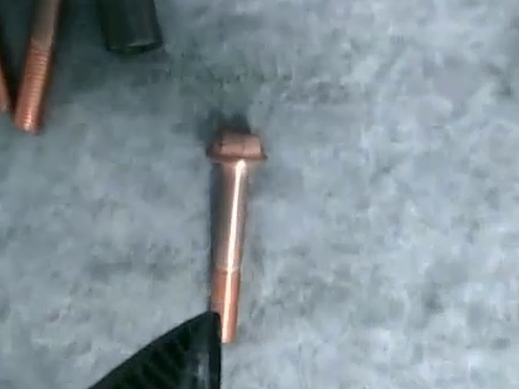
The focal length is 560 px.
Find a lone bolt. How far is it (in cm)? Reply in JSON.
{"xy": [230, 231], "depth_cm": 19.0}
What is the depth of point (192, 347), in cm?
10.8
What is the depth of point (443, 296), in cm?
19.9
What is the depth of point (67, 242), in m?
0.198
